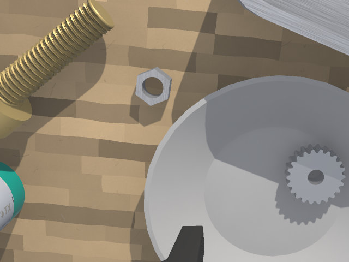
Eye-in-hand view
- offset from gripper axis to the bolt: Left: 0.14 metres / up: 0.04 metres.
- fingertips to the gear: 0.13 metres.
